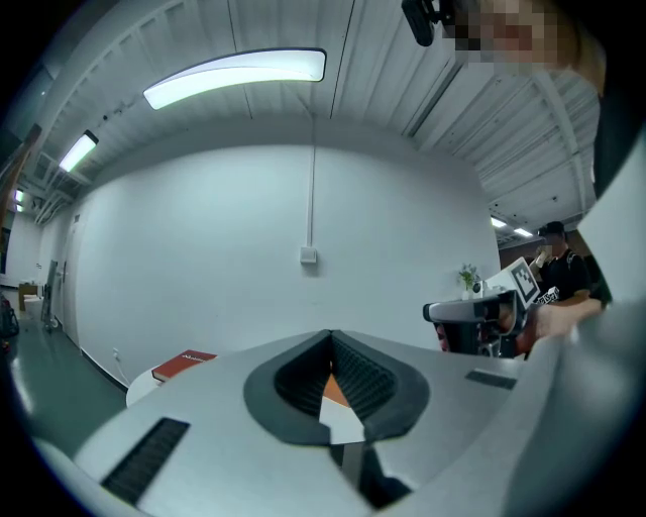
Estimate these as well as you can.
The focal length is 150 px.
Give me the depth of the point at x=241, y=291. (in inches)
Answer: Approximately 31.0 in
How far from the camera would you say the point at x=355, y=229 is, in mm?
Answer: Approximately 922 mm
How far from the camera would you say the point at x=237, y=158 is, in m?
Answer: Approximately 0.925 m
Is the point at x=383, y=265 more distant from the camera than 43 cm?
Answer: Yes
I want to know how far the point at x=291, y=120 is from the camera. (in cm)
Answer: Approximately 103.6 cm
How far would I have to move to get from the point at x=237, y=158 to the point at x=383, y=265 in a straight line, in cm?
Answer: Approximately 127.7 cm
